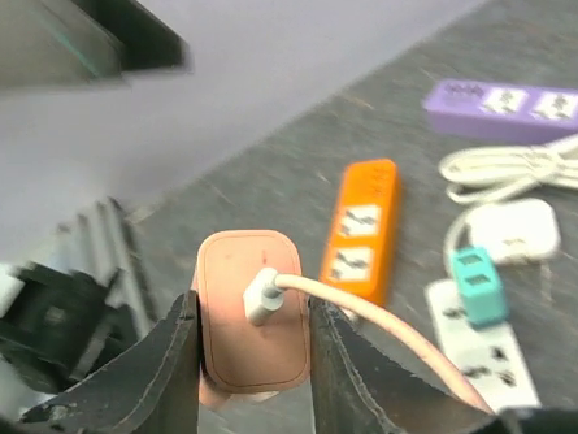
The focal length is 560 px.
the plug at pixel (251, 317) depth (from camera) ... 13.6 cm
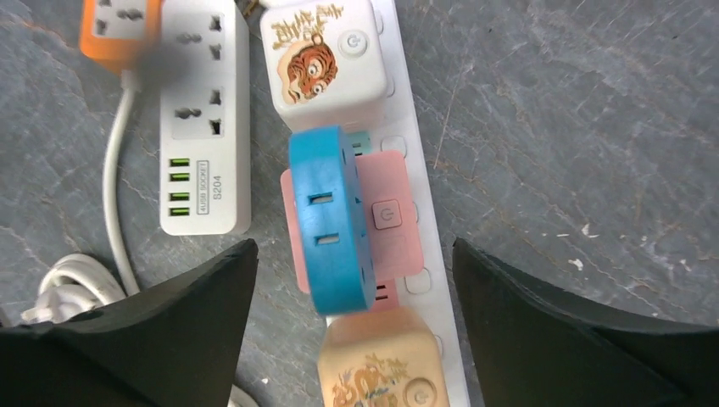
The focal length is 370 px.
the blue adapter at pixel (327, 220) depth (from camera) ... 11.1 cm
